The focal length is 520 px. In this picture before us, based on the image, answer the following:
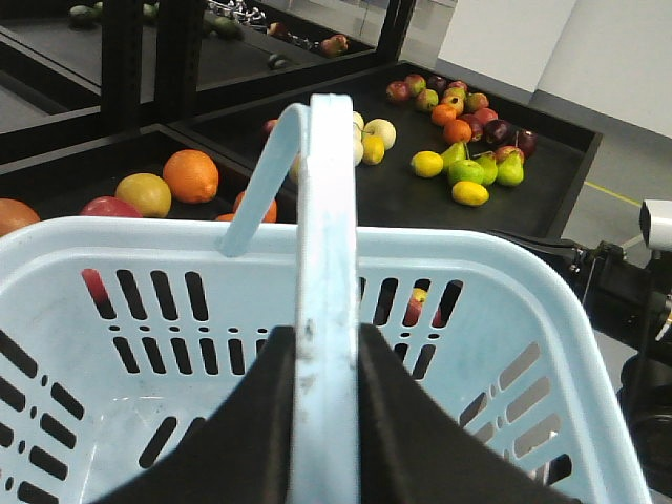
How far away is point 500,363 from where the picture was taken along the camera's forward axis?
0.265 metres

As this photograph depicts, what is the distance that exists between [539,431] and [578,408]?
2.6cm

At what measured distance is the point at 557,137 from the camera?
1.456 metres

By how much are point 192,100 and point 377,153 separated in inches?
15.93

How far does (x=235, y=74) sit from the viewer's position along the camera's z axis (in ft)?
4.937

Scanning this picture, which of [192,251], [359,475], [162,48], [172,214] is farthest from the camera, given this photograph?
[162,48]

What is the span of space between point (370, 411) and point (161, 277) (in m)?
0.201

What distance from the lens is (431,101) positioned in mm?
1464

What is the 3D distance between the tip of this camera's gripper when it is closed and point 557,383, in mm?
146

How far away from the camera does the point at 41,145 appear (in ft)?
2.910

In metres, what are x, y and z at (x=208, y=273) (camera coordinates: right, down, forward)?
(-0.057, 0.022, 0.260)

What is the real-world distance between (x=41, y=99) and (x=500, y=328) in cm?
112.8

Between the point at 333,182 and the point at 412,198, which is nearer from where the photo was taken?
the point at 333,182

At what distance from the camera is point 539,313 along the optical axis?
9.32 inches

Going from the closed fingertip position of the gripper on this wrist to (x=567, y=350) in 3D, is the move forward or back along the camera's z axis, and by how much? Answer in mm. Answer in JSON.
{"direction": "forward", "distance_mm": 101}

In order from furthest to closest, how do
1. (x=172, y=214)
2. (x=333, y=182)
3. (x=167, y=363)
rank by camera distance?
(x=172, y=214) → (x=167, y=363) → (x=333, y=182)

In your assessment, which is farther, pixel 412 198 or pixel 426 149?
pixel 426 149

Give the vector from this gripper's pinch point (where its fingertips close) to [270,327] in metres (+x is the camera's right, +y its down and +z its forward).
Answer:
(-0.030, 0.025, 0.170)

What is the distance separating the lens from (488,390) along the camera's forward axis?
0.911 feet

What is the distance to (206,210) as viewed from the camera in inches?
35.53

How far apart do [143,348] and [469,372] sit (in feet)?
0.621

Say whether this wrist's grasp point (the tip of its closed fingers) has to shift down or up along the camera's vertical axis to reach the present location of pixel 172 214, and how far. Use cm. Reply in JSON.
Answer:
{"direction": "up", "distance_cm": 5.5}

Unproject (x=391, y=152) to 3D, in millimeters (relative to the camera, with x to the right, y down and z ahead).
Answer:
(155, -175, 1185)

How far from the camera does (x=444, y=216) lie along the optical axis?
1020 mm

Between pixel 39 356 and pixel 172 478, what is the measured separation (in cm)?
23.5

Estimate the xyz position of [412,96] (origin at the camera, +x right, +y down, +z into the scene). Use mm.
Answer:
(261, -393, 1530)

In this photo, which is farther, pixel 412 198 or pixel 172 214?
pixel 412 198
